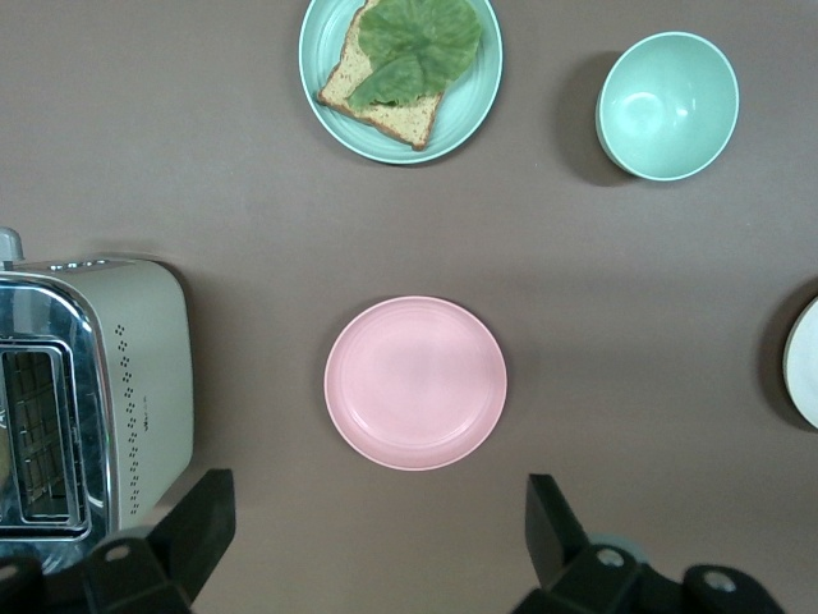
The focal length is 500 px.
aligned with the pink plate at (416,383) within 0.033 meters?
no

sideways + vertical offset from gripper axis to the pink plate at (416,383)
right: 0.013 meters, then down: 0.051 meters

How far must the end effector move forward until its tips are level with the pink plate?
around 0.391 meters

